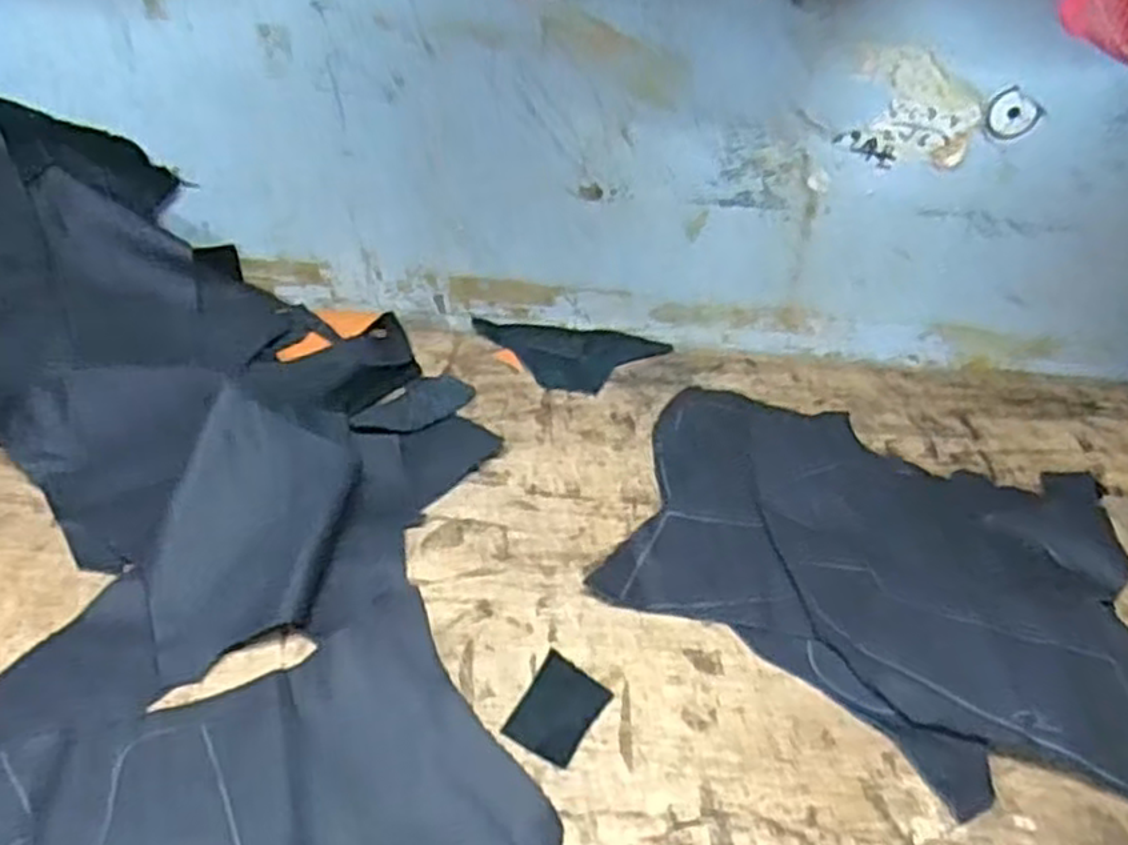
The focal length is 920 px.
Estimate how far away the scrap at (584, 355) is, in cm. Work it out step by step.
Opposite edges: (475, 331), (672, 350)
Actual span: about 14.3 cm
Span in pixels = sqrt((672 - 475)^2 + (350 - 331)^2) = 198 px
Depth = focal length * actual span / span in pixels = 920 * 14.3 / 198 = 66.4 cm
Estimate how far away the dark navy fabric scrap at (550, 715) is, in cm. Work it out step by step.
Opposite edges: (583, 671), (529, 751)
Actual span: about 4.7 cm
Span in pixels = sqrt((583 - 529)^2 + (751 - 671)^2) = 97 px
Depth = focal length * actual span / span in pixels = 920 * 4.7 / 97 = 44.6 cm
